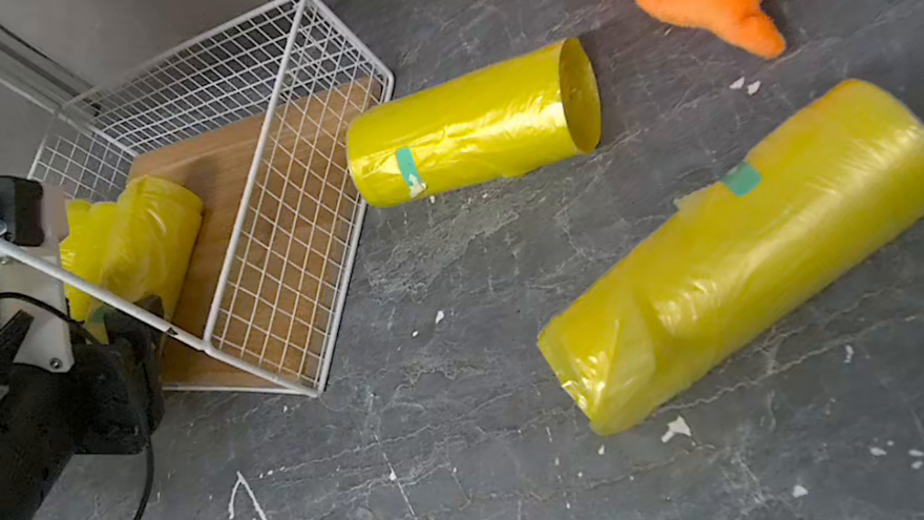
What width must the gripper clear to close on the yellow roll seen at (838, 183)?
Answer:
about 4.8cm
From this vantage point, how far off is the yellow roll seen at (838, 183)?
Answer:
about 22.2cm
